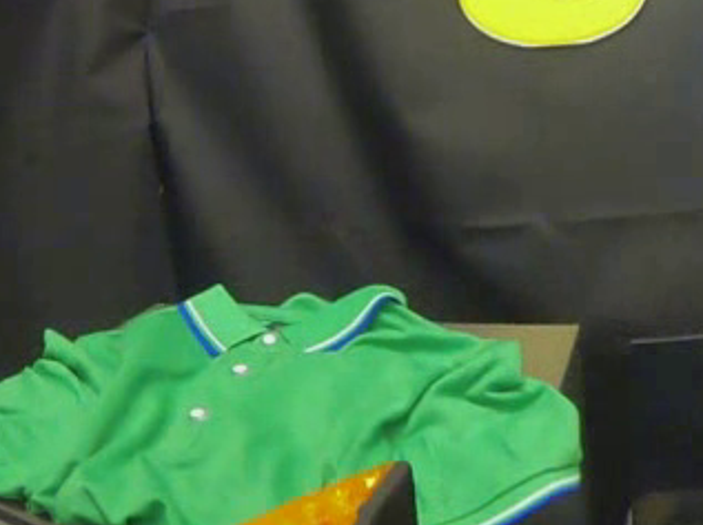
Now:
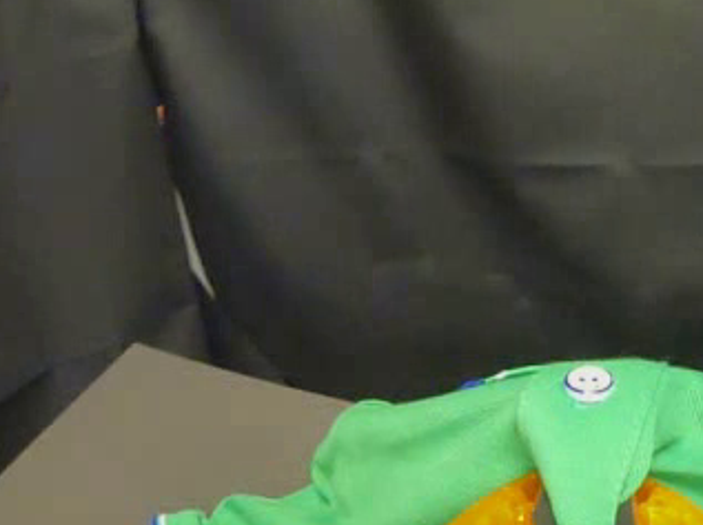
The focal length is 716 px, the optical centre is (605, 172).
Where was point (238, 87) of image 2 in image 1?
[230, 168]
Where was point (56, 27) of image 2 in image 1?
[84, 106]
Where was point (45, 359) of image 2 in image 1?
hidden
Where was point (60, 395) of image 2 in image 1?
hidden
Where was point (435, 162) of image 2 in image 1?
[392, 229]
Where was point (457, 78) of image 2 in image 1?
[408, 157]
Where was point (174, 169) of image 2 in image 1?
[172, 239]
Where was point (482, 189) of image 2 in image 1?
[431, 250]
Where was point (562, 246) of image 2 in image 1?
[500, 296]
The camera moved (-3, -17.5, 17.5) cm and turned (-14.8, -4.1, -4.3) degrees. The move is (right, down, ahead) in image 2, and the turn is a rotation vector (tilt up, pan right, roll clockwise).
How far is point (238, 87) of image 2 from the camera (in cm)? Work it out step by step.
Match in image 1: (230, 168)
Lens distortion: too large to triangulate
Depth by eye ≈ 77.8 cm
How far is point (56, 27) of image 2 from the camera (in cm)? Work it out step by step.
Match in image 1: (84, 106)
Lens distortion: too large to triangulate
Depth by eye ≈ 61.7 cm
